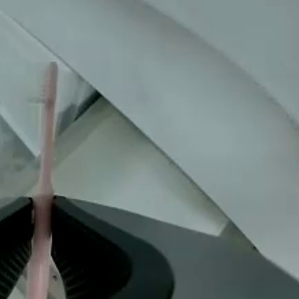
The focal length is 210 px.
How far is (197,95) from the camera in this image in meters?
0.13

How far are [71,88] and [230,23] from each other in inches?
7.37

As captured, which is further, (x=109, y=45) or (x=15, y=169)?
(x=15, y=169)

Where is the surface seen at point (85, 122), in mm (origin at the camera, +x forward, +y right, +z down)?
(265, -81, -34)

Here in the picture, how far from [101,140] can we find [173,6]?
0.699 ft

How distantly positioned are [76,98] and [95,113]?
3.4cm

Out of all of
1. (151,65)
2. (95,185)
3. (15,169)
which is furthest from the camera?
(15,169)

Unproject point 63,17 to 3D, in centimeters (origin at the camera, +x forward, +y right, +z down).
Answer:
(12.9, -5.8, -10.1)

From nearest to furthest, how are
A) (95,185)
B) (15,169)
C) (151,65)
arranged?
(151,65), (95,185), (15,169)

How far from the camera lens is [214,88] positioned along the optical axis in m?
0.12

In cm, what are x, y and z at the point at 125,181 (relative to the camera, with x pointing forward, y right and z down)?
(28.2, -3.0, 4.2)

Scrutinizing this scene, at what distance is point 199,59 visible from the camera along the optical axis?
0.360 feet

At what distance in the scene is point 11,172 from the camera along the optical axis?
2.148ft

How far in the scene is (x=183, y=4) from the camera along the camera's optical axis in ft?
0.27

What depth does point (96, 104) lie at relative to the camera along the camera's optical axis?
261 millimetres

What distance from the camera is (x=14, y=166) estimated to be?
0.66 m

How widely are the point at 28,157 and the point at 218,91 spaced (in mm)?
748

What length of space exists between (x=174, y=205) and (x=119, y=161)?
0.09 m

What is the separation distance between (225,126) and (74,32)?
0.13 metres

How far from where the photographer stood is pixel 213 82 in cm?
11.8

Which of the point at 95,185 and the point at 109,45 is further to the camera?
the point at 95,185

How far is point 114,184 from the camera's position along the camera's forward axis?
276mm
